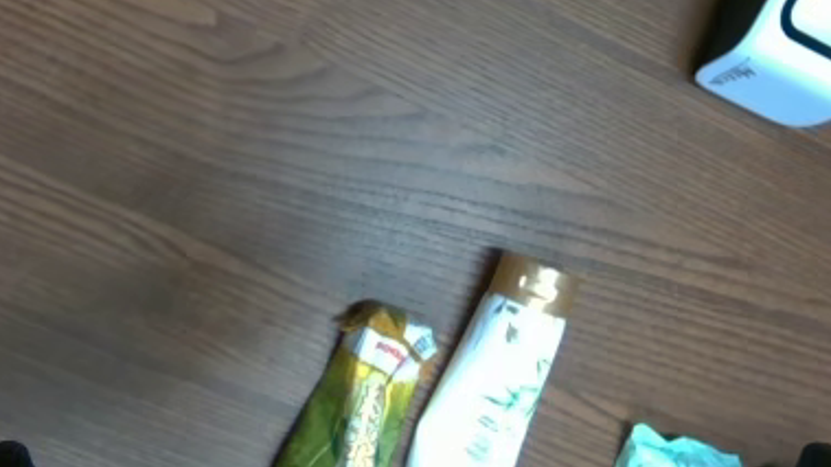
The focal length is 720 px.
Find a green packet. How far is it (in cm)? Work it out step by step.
Location: (336, 457)
Edges: (304, 411), (396, 447)
Size in the image = sqrt((396 - 304)^2 + (447 - 411)^2) = 99 px
True size: about 5.6 cm
Distance from the camera = focal length * true size / size in the image = 720 * 5.6 / 99 = 40.7 cm
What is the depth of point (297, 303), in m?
0.419
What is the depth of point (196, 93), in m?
0.405
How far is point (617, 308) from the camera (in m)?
0.457
